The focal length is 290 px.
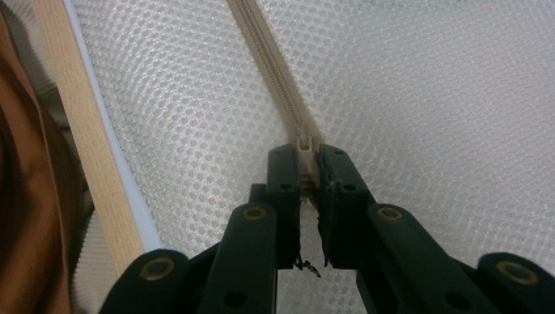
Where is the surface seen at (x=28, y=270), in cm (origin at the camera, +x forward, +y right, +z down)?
(17.6, -15.5, 7.1)

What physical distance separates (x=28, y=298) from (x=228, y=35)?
20.0 cm

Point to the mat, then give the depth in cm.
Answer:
(173, 104), 12.2 cm

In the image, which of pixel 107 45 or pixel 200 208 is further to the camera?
pixel 107 45

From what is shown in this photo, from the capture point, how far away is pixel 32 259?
0.18 meters

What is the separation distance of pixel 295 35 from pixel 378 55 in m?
0.04

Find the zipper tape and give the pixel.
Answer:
[268, 59]

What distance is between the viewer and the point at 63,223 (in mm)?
183

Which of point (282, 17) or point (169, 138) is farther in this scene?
point (282, 17)

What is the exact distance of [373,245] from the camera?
66mm

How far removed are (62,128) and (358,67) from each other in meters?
0.22

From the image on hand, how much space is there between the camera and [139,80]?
128 mm

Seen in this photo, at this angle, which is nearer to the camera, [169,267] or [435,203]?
[169,267]

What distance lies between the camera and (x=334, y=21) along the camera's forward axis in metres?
0.14

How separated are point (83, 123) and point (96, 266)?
9.4 centimetres

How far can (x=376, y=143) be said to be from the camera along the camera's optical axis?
0.13 meters

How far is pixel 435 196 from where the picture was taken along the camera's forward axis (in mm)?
123

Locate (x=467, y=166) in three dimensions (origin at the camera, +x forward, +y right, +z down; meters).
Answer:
(0.131, 0.089, 0.005)

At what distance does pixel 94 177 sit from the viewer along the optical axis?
14.9cm
